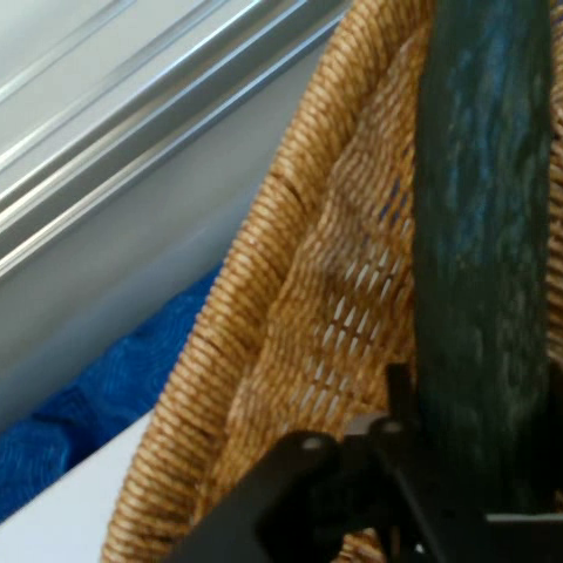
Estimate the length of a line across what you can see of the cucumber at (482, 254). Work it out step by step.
Physical span ≈ 2.7 cm
Edges: (413, 253), (547, 255)
Apparent span = sqrt((547 - 413)^2 + (255 - 253)^2) = 134 px
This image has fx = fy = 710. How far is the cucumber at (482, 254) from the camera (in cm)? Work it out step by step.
Depth = focal length * physical span / apparent span = 710 * 2.7 / 134 = 14.3 cm
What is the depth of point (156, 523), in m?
0.184
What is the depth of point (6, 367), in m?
0.474
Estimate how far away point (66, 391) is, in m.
0.532
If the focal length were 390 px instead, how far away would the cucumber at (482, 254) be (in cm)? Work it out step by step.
Depth = focal length * physical span / apparent span = 390 * 2.7 / 134 = 7.9 cm
